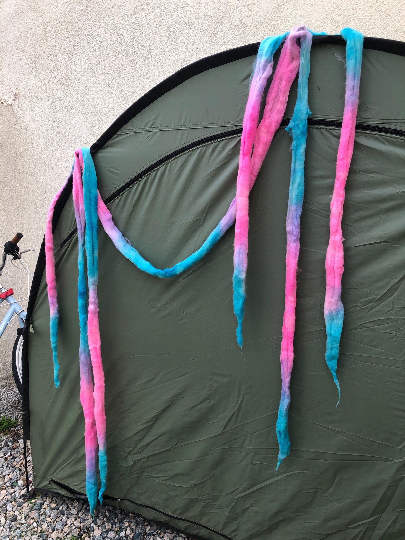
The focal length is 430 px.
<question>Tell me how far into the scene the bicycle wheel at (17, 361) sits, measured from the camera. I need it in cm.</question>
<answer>209.4 centimeters</answer>
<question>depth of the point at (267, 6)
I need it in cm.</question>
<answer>179.5 centimeters</answer>
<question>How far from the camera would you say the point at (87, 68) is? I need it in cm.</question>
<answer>216.2 centimeters</answer>
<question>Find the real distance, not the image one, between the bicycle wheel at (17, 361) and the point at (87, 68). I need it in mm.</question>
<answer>1506 millimeters</answer>
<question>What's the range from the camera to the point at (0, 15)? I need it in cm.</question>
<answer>228.7 centimeters</answer>
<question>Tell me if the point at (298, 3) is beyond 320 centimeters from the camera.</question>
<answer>no</answer>
